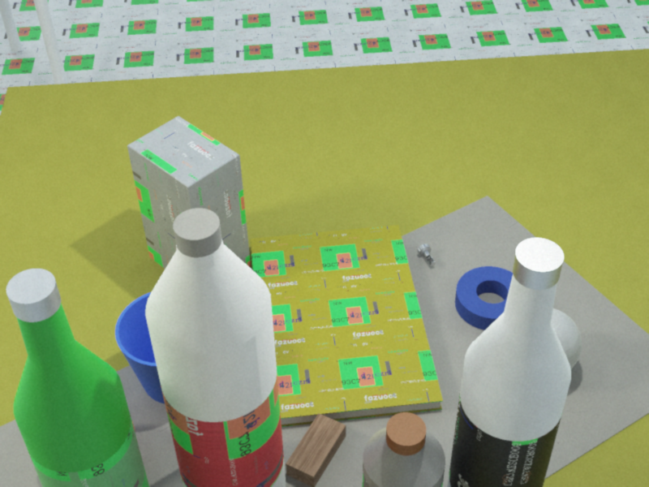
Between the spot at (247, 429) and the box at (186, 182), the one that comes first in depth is the spot at (247, 429).
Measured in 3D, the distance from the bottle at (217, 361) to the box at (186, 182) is twenty-eight centimetres.
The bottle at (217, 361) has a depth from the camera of sixty-five centimetres.
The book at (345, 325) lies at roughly ninety-five centimetres from the camera.
